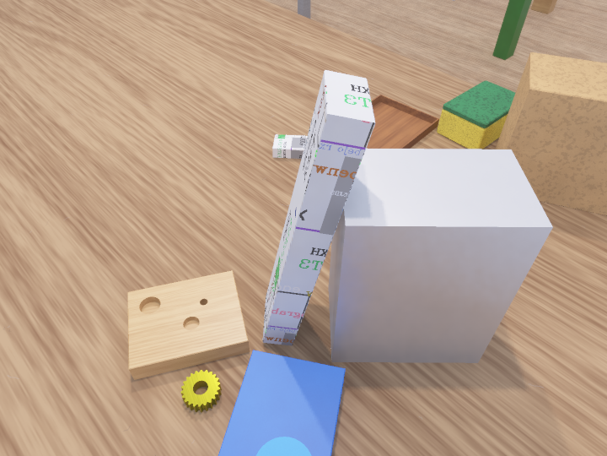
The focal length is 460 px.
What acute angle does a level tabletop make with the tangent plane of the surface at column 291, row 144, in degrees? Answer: about 2 deg
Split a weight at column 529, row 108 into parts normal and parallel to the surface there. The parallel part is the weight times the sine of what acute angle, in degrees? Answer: about 90 deg
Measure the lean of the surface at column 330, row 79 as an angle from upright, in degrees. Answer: about 79 deg
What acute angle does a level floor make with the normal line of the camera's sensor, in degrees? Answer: about 45 deg
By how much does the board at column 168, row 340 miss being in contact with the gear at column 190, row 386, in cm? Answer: about 1.0 centimeters
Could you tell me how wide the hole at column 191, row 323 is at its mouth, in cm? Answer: about 1.2 centimeters
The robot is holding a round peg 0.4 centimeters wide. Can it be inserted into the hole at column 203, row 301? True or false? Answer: true
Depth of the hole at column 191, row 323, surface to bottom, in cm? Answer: about 0.5 centimeters
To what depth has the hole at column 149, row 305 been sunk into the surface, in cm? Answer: about 0.6 centimeters
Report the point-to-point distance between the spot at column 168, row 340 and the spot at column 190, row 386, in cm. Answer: about 3.7 centimeters
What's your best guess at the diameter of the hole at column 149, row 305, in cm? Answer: about 1.6 centimeters
